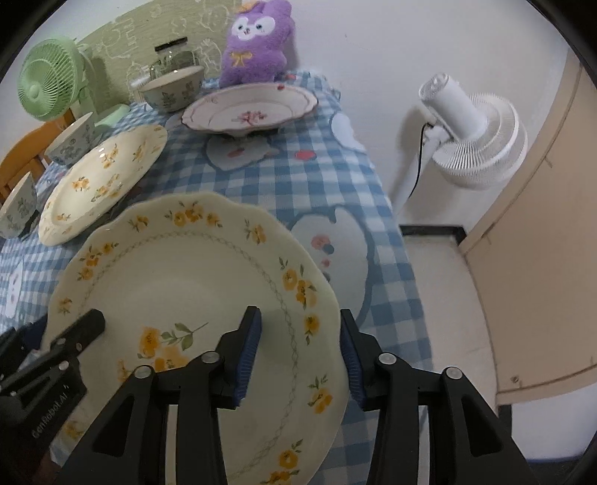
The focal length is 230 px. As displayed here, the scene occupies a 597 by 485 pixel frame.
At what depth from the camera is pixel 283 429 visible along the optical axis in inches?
3.52

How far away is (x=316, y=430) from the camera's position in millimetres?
75

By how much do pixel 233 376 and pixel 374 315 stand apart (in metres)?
0.101

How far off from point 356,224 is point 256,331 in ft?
0.381

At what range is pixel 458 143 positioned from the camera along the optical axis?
384 mm

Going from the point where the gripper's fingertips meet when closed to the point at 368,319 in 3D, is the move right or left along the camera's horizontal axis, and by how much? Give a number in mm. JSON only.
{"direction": "right", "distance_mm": 45}

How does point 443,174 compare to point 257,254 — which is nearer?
point 257,254

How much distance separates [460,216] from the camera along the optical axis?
939mm

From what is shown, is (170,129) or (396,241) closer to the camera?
(396,241)

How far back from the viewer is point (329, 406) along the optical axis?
0.079 metres

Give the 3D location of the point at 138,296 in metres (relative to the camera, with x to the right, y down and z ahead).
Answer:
(-0.112, 0.029, 0.133)

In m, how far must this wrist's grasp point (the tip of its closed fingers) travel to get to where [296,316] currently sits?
0.014

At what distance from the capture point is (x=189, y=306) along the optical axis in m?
0.132

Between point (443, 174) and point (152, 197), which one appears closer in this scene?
point (152, 197)

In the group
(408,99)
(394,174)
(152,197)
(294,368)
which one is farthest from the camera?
(394,174)

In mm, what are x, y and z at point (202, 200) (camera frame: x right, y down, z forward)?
(-64, -37, 143)

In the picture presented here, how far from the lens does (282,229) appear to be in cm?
12.9

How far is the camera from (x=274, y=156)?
223 mm

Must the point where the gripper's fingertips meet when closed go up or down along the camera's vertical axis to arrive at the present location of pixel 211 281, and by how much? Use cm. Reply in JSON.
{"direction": "up", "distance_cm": 2.0}

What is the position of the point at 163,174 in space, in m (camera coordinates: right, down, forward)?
(-0.147, -0.090, 0.212)

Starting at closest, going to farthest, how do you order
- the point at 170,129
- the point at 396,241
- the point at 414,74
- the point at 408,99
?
the point at 396,241, the point at 170,129, the point at 414,74, the point at 408,99

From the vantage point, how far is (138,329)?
0.121 metres

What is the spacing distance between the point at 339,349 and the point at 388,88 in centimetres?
63.3

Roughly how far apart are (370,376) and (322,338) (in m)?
0.034

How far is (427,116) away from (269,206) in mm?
638

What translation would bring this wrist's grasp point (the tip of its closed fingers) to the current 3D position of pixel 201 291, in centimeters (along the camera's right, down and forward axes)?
(-6.2, -1.4, 0.8)

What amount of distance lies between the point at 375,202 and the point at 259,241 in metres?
0.114
